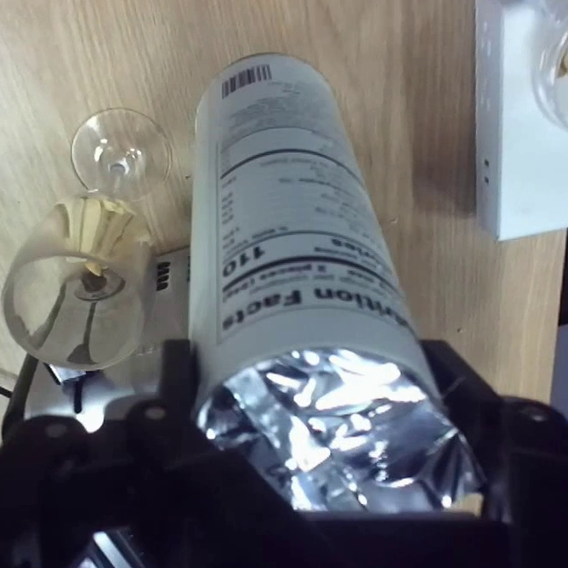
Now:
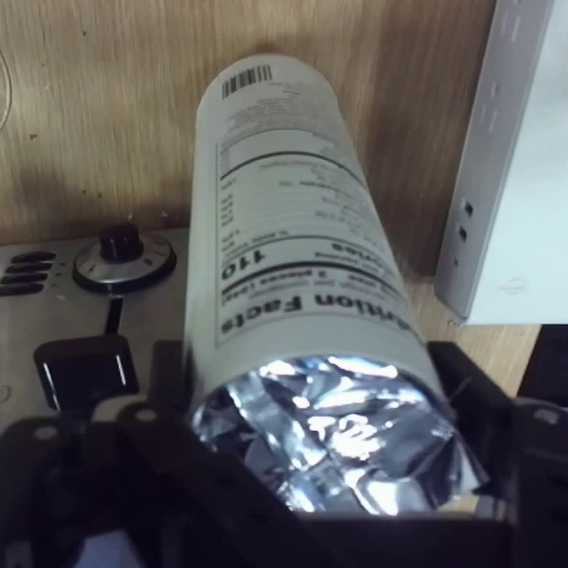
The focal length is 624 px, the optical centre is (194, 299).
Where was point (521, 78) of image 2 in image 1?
[496, 79]
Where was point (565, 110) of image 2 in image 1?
[528, 94]
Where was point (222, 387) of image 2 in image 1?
moved
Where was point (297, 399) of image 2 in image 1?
moved
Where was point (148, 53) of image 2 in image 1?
hidden
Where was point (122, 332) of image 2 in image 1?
hidden
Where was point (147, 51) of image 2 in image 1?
hidden
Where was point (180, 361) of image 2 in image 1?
on the gripper
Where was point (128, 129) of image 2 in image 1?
hidden
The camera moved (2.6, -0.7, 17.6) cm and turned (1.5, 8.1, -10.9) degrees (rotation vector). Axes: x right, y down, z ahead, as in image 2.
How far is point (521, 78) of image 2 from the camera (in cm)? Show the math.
Match in image 1: (496, 79)
Lens distortion: small
With the camera's turn undone = (496, 79) rotated by (-1.5, -8.1, 10.9) degrees = (424, 158)
Disparity in x = 424 - 521 = -97 px
Pixels from centre = 424 - 194 = 230 px
Depth = (focal length × move right - pixels from centre × move ahead) / disparity = (624 × 2.6 - 230 × 17.6) / (-97) = (1622.4 - 4048) / (-97) = -2425.6 / (-97) = 25.0 cm
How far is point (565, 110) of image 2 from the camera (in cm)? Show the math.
Match in image 1: (528, 94)
Lens distortion: small
With the camera's turn undone = (528, 94) rotated by (-1.5, -8.1, 10.9) degrees = (449, 178)
Disparity in x = 449 - 565 = -116 px
Pixels from centre = 449 - 194 = 255 px
Depth = (focal length × move right - pixels from centre × move ahead) / disparity = (624 × 2.6 - 255 × 17.6) / (-116) = (1622.4 - 4488) / (-116) = -2865.6 / (-116) = 24.7 cm
